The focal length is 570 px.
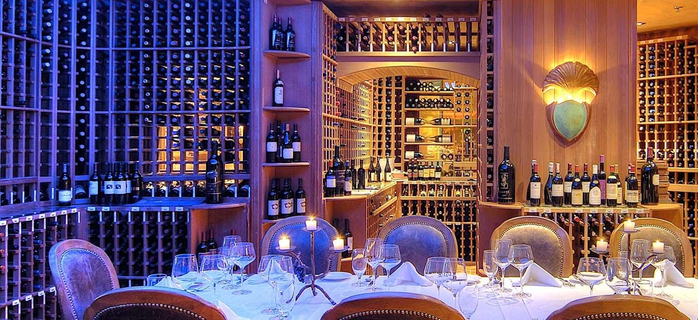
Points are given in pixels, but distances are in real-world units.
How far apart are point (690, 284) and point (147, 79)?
394cm

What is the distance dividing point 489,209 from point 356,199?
1.20 metres

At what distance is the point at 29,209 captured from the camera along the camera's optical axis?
4.02 metres

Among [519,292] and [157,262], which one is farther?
[157,262]

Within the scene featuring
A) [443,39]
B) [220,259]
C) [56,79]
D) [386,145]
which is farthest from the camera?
[386,145]

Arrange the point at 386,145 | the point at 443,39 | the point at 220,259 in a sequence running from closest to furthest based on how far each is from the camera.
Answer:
the point at 220,259, the point at 443,39, the point at 386,145

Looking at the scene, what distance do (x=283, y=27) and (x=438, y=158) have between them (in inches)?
173

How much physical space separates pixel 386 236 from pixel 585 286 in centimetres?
111

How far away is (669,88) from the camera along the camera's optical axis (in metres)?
6.77

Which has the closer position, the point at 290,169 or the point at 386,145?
the point at 290,169

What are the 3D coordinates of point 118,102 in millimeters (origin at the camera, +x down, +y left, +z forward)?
(-460, 1858, 4633)

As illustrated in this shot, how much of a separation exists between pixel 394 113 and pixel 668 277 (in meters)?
6.10

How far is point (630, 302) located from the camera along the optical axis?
1.39 m

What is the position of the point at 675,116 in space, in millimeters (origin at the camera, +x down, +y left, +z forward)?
(-505, -3786, 6652)

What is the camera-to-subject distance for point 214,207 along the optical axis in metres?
4.30

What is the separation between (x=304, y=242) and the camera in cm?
325

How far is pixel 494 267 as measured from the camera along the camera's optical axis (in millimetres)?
2318

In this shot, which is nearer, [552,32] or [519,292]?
[519,292]

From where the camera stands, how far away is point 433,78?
862cm

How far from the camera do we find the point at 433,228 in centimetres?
322

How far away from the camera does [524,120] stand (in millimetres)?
4719

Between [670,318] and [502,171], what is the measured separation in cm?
327

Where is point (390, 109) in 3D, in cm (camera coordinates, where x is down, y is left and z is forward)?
(-73, -59, 824)
